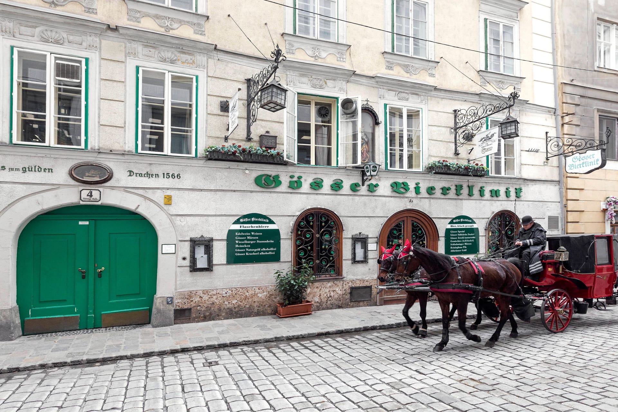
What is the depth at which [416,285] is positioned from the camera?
707 centimetres

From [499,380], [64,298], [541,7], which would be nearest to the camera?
[499,380]

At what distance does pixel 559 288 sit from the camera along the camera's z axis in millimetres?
8281

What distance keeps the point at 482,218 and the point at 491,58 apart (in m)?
5.16

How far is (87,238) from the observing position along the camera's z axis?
26.9 feet

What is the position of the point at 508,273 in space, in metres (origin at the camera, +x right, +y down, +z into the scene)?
(3.76, 1.28, 7.51)

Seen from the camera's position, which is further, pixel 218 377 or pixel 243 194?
pixel 243 194

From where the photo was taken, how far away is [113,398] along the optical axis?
4.93 metres

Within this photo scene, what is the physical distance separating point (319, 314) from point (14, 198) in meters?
6.68

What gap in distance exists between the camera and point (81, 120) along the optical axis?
26.2 ft

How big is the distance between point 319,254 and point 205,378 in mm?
5047

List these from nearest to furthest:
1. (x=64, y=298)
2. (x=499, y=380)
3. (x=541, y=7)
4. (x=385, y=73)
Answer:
(x=499, y=380) < (x=64, y=298) < (x=385, y=73) < (x=541, y=7)

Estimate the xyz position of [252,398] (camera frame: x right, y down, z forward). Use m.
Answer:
(-0.68, 2.34, 4.84)

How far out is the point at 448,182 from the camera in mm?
11680

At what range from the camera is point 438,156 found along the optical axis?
11664mm

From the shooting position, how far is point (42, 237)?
25.9 ft

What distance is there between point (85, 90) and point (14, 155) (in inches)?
71.5

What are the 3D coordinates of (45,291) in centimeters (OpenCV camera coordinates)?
(-520, 169, 786)

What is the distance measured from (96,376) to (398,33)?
35.5 feet

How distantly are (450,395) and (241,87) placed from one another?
759cm

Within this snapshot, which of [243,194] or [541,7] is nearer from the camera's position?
[243,194]

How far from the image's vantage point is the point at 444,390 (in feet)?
16.5

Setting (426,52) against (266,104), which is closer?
(266,104)
